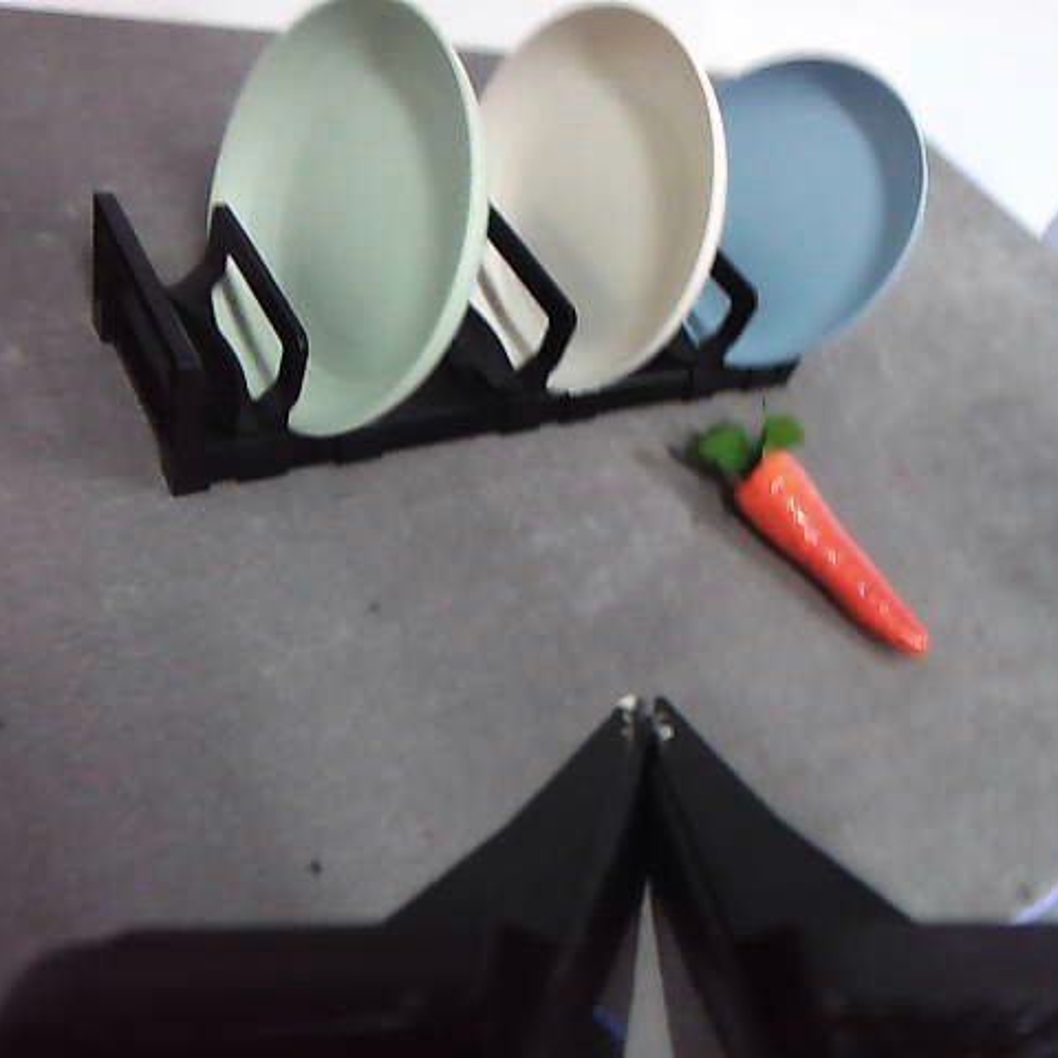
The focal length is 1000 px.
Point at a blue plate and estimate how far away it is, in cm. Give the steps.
Location: (827, 159)
Edges: (820, 59), (828, 335)
Size in the image = sqrt((828 - 820)^2 + (335 - 59)^2) = 276 px
Physical size: about 17.1 cm
Depth = focal length * physical size / size in the image = 1000 * 17.1 / 276 = 62.0 cm
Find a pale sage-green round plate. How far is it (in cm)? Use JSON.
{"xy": [351, 170], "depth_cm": 49.0}
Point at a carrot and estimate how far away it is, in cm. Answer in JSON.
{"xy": [776, 497], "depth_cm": 54.1}
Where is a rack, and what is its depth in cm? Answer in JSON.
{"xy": [219, 430], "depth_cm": 46.3}
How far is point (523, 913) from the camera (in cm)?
7.9
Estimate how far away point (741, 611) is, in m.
0.52
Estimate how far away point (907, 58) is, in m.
1.11
